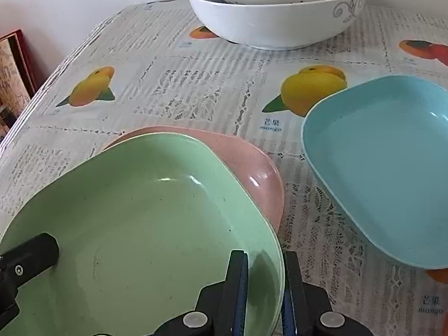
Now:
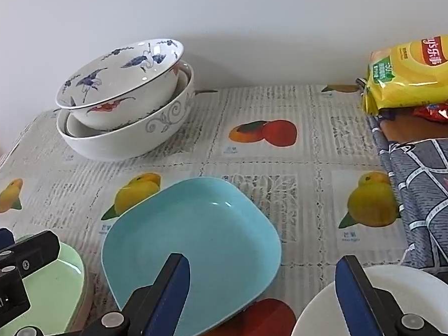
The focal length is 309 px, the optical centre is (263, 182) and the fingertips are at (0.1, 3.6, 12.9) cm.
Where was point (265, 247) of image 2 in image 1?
out of view
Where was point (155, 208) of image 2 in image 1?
[356, 102]
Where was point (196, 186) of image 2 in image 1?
[402, 85]
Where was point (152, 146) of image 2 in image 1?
[320, 37]
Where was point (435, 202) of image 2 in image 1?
out of view
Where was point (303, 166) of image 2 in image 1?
out of view
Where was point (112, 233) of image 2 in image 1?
[308, 122]
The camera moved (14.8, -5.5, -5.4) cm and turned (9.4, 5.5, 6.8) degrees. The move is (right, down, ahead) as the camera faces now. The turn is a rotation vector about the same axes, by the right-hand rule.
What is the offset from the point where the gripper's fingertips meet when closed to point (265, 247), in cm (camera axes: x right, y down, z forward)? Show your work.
Match in image 1: out of view, so can't triangulate
Depth ≈ 25.2 cm
Right of the camera = (x - centre x) * depth / focal length = (265 - 263) * 25.2 / 309 = 0.2 cm
Down from the camera = (y - centre y) * depth / focal length = (247 - 182) * 25.2 / 309 = 5.3 cm
From the fingertips = (right, down, depth) - fingertips = (0.2, 5.3, 25.2) - (0.1, 3.6, 12.9) = (0.1, 1.7, 12.3) cm
Would closing now pinch that exact spot? no
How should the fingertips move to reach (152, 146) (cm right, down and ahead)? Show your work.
Match in image 1: (320, 37)
Lens distortion: too large to triangulate
Depth ≈ 34.0 cm
Right of the camera ≈ -12.9 cm
Down from the camera ≈ -4.3 cm
From the fingertips = (right, down, depth) - fingertips = (-12.9, -4.3, 34.0) - (0.1, 3.6, 12.9) = (-13.0, -7.9, 21.1) cm
Would closing now pinch that exact spot? no
